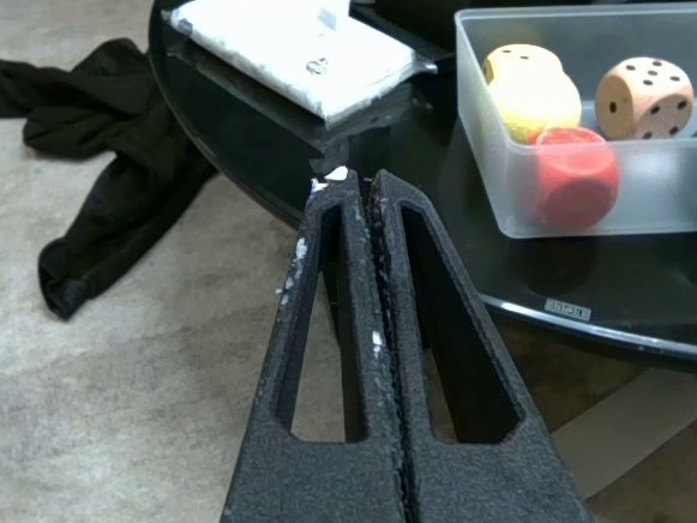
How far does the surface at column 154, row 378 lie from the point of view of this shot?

About 36.6 inches from the camera.

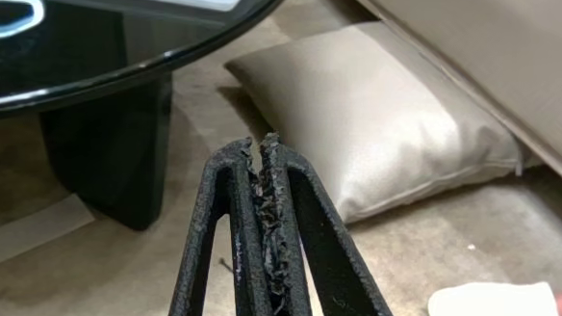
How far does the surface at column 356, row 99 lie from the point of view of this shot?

About 43.5 inches from the camera.

